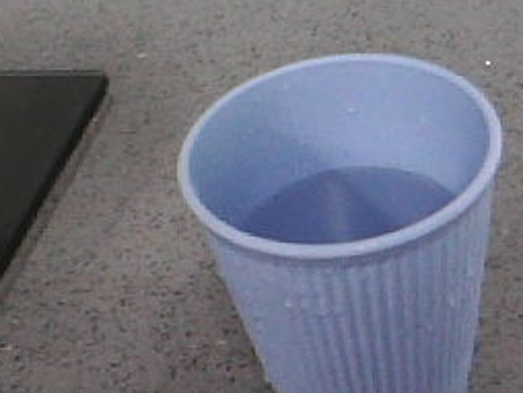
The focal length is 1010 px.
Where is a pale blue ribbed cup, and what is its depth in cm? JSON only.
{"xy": [334, 177], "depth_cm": 30.3}
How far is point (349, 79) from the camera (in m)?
0.289
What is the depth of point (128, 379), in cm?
34.9
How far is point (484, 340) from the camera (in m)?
0.340
